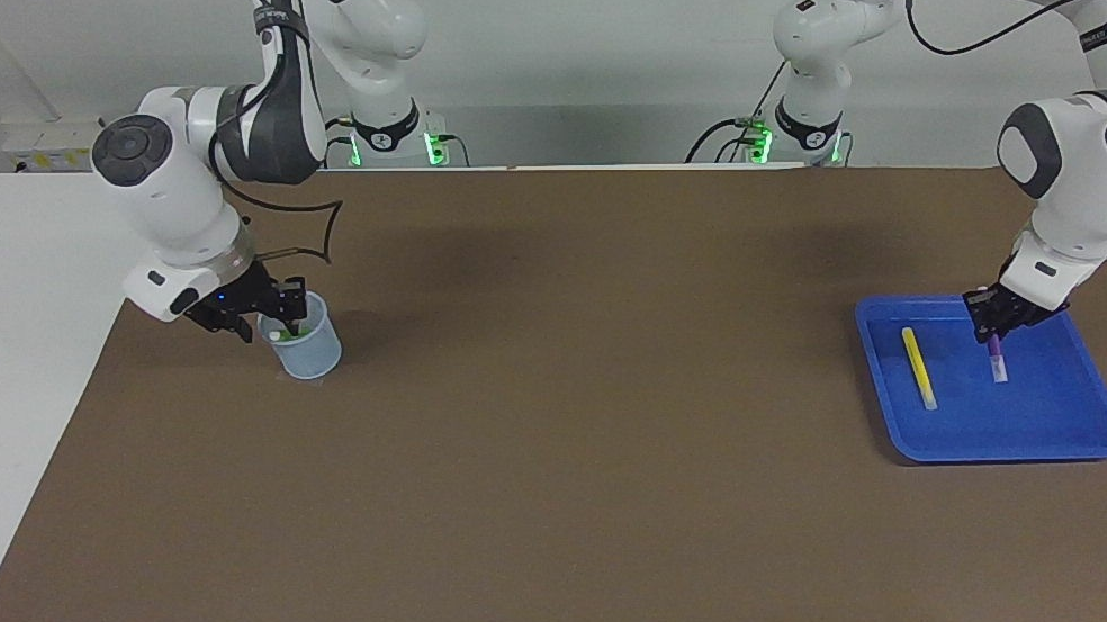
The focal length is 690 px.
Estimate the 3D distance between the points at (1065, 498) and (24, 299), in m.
1.520
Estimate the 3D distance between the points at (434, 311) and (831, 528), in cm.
64.3
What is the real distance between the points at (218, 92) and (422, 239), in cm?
47.5
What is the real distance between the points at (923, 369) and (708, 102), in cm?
115.0
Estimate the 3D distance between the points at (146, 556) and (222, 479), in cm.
11.5
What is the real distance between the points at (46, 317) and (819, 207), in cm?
123.7
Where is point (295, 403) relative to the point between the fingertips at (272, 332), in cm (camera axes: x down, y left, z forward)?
10.2, -0.5, 5.6
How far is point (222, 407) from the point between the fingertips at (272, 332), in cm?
15.3
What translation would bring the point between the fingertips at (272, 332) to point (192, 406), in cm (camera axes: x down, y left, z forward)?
10.5, 13.5, 4.9
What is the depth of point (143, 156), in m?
0.604
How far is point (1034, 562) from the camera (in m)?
0.857
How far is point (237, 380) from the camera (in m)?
0.987
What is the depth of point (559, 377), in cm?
99.8
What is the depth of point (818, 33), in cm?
110.1
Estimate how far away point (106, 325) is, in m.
1.032
